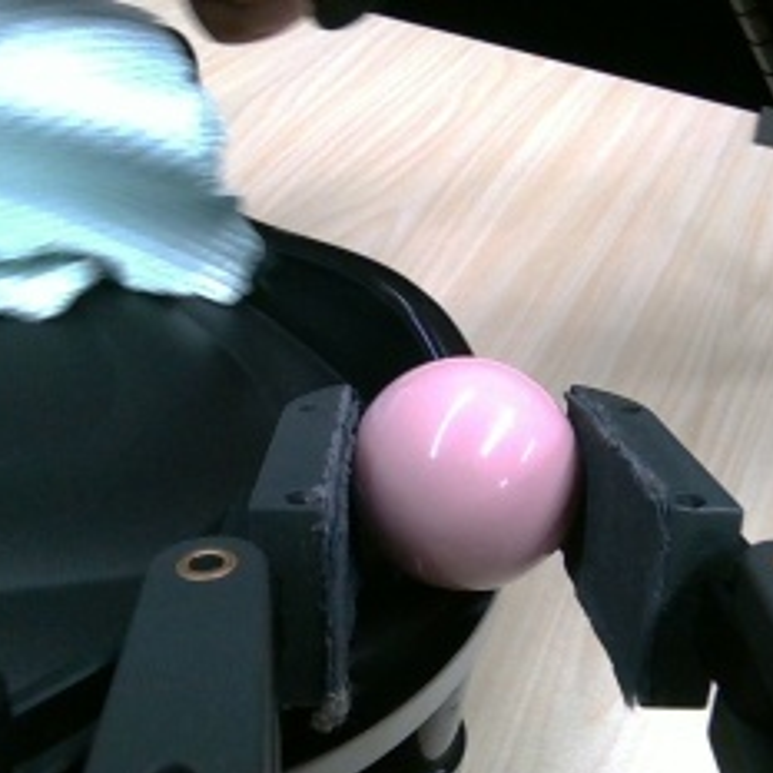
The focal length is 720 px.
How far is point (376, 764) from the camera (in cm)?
9.2
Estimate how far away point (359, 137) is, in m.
0.412
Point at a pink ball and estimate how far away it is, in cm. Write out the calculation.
Pixel: (462, 446)
Edges: (466, 359), (466, 588)
Apparent size = 588 − 359 = 229 px
Real size ≈ 3.0 cm
Depth = focal length × real size ÷ apparent size = 720 × 3.0 ÷ 229 = 9.4 cm
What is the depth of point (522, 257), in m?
0.344
